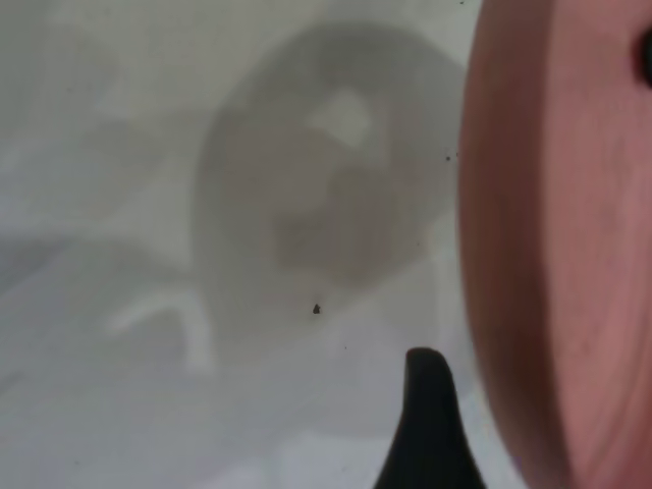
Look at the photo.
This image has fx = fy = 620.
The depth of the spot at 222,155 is 270 mm.
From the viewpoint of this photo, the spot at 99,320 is 251 mm away.
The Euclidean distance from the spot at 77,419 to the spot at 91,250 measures 67 mm.
